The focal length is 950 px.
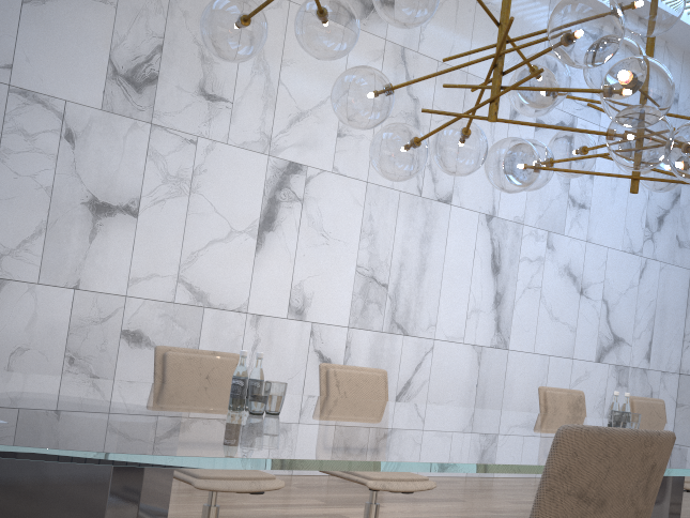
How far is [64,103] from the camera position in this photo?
6.56m

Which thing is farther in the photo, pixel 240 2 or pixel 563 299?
pixel 563 299

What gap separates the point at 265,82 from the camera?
7515 millimetres

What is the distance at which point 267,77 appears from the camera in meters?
7.52

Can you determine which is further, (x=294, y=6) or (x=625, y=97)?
(x=294, y=6)

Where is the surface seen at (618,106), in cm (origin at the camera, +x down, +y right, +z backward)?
(-59, 105, -361)

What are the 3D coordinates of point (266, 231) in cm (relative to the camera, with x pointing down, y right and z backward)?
(-21, -61, -753)

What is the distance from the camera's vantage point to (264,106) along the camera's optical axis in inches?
296

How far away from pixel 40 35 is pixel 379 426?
4.25 m

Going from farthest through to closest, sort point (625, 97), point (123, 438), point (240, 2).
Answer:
point (240, 2) → point (625, 97) → point (123, 438)

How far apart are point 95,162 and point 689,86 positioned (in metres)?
7.36

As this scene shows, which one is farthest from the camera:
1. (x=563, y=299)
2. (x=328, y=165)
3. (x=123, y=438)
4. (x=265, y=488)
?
(x=563, y=299)

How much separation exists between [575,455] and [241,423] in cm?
110

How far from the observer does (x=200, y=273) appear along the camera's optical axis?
7.18 m

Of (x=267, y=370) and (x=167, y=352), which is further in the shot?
(x=267, y=370)

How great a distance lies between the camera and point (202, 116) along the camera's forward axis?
7186mm

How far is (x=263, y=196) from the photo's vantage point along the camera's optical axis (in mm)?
7509

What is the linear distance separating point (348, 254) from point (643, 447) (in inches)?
223

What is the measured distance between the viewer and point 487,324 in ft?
29.6

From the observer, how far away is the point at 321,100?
25.7 ft

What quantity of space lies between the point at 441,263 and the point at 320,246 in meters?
1.36

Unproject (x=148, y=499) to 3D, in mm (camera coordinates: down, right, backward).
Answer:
(715, -584, -2844)

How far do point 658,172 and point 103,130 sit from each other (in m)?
3.79
